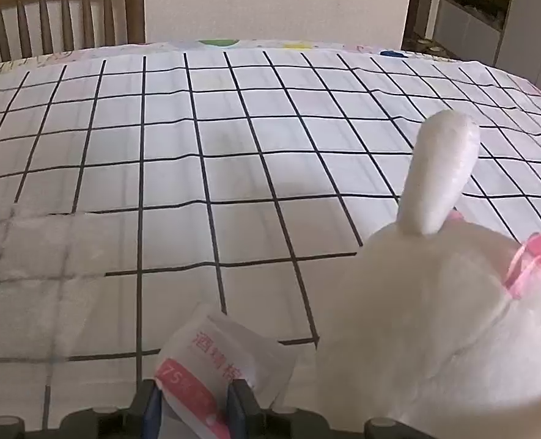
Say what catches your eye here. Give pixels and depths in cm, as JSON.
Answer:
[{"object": "checked tablecloth", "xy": [206, 144], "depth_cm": 29.8}, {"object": "thin translucent wipe sheet", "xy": [5, 284], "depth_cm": 19.4}, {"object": "white plush rabbit", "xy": [463, 333], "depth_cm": 10.5}]

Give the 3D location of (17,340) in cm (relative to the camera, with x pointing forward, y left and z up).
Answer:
(17.2, 11.0, -5.1)

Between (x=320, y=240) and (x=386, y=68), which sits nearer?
(x=320, y=240)

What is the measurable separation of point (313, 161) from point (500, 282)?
0.196 m

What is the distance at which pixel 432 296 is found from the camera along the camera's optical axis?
11.6cm

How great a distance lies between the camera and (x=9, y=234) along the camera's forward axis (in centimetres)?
21.9

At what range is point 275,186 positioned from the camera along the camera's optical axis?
0.886 feet

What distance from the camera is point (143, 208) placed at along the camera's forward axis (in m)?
0.245

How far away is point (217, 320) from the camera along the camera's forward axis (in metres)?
0.156

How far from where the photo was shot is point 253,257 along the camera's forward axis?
225 mm

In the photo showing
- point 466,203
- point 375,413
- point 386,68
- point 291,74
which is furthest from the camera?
point 386,68

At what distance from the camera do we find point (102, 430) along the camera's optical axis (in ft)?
0.268

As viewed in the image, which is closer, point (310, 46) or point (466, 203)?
point (466, 203)

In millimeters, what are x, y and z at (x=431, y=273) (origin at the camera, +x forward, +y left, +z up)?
(120, -45, -13)

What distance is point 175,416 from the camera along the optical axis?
144 millimetres

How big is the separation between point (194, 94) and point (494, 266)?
29.0 cm

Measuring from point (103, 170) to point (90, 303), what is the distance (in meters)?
0.105

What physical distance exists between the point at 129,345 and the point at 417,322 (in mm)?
120
